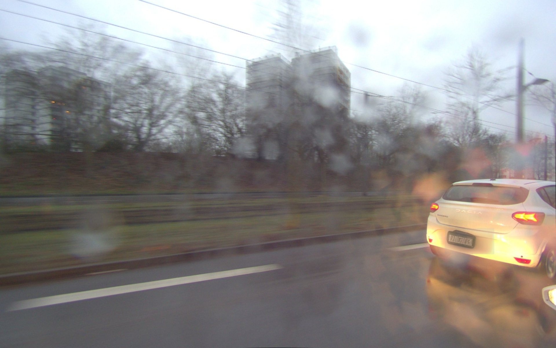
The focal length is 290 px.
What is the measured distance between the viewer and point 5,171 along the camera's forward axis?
67.9 feet

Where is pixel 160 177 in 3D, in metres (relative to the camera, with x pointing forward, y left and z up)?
(26.02, 10.87, -0.15)

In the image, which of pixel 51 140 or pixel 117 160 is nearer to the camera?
pixel 117 160

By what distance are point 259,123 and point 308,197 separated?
1259 cm

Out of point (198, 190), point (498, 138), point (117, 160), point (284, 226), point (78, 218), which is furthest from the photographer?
point (498, 138)

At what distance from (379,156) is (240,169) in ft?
75.6

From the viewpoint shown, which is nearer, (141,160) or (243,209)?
(243,209)

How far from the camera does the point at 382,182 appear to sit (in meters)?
42.7

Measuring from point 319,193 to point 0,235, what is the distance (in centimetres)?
1754

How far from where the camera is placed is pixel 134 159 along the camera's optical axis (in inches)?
1080

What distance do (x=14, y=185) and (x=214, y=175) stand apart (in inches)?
601

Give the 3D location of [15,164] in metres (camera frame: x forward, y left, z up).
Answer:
(21.93, 20.34, 0.84)

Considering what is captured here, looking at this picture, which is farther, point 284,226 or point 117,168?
point 117,168

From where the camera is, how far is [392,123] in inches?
1055

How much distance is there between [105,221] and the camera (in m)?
7.75

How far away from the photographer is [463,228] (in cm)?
414

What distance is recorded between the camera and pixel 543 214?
4242 mm

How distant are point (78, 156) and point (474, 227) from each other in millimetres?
29653

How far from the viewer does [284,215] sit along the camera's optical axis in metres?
9.44

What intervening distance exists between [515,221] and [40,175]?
90.8 feet

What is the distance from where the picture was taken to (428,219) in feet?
15.0

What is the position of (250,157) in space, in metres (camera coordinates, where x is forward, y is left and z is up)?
(37.26, 3.91, 2.36)

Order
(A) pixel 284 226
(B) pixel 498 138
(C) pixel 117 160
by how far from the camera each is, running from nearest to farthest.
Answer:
1. (A) pixel 284 226
2. (C) pixel 117 160
3. (B) pixel 498 138
